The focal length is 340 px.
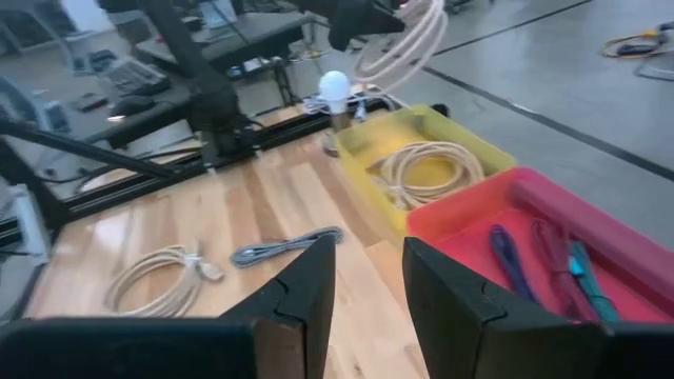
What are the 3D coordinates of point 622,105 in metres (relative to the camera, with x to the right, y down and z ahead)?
(1.758, -0.538, 2.119)

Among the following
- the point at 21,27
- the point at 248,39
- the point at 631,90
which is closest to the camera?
the point at 248,39

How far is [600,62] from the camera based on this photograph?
2609 millimetres

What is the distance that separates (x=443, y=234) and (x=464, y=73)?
2848 millimetres

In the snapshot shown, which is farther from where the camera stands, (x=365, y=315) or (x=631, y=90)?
(x=631, y=90)

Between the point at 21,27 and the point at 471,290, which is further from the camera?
the point at 21,27

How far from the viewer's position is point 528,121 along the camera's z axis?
2.190 metres

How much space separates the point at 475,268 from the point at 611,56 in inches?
125.67

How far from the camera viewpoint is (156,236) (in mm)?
596

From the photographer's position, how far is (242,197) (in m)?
0.637

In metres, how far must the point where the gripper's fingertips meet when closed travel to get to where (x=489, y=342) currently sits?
0.054

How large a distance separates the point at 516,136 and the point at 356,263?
1.988 m

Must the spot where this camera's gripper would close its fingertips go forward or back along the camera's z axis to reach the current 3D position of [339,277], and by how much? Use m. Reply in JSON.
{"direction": "forward", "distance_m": 0.342}

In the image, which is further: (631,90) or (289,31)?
(631,90)

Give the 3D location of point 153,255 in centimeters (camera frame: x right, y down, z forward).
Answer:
(-28.9, 9.7, 53.3)

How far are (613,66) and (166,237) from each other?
318.4cm

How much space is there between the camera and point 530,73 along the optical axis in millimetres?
2712

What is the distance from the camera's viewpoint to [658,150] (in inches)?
69.08

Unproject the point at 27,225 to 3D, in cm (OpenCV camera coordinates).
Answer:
(-55.1, 5.9, 60.6)

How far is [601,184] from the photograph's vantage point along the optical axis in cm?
164.1

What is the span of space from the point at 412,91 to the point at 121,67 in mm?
2164

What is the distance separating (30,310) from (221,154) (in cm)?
39.9

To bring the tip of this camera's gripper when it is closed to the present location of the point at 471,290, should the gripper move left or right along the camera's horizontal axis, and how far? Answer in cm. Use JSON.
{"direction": "right", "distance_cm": 1.7}

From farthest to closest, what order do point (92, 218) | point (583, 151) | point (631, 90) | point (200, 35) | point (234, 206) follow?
1. point (631, 90)
2. point (583, 151)
3. point (200, 35)
4. point (92, 218)
5. point (234, 206)

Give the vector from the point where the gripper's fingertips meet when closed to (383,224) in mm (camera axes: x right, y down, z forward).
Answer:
(55, 29, 401)

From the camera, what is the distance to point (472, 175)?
510mm

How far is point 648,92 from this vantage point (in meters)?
2.180
